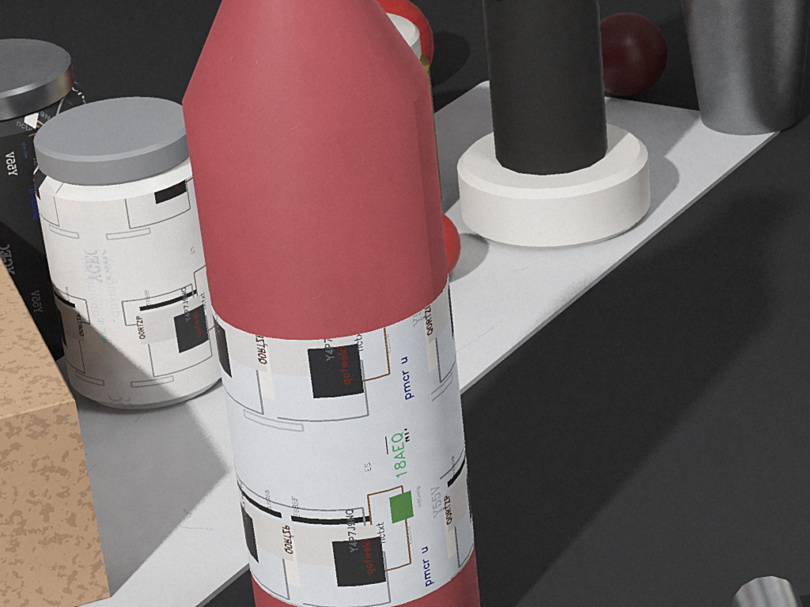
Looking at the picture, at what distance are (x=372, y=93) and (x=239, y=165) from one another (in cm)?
5.2

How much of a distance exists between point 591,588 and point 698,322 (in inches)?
9.23

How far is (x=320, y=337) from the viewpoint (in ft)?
2.754

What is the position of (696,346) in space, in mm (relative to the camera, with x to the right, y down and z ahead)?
(139, 21, 1138)

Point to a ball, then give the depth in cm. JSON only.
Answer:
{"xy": [631, 54], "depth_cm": 139.3}

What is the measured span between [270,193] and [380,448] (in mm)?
108

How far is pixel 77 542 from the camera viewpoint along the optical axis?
0.968 meters

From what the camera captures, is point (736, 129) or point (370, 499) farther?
point (736, 129)

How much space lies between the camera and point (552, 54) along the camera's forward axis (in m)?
1.214

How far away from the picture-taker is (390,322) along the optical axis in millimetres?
844

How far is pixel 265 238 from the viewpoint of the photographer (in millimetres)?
826

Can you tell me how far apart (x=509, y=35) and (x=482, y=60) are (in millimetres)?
295

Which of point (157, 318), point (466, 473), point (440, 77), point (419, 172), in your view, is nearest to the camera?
point (419, 172)

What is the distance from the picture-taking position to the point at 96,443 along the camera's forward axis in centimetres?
110.3

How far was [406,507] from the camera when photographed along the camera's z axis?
877mm

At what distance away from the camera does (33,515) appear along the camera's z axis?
957 millimetres

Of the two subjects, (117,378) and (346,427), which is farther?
(117,378)

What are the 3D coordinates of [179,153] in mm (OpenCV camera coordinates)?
(-103, -68, 1087)
